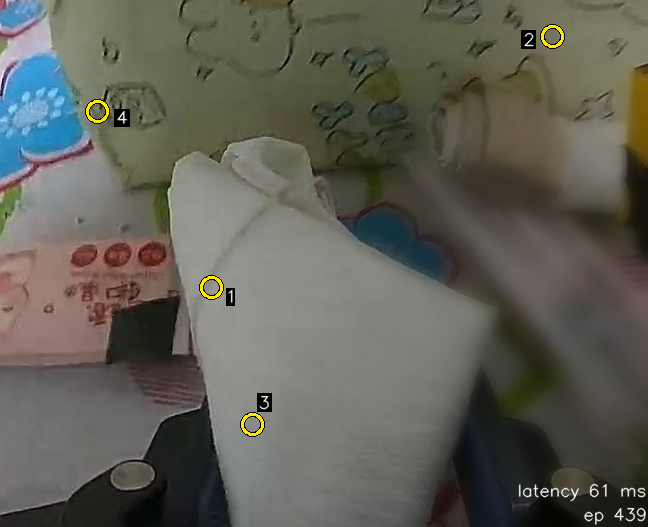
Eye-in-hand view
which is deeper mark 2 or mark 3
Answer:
mark 2
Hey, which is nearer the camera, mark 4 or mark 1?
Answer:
mark 1
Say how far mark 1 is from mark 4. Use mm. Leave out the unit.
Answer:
89
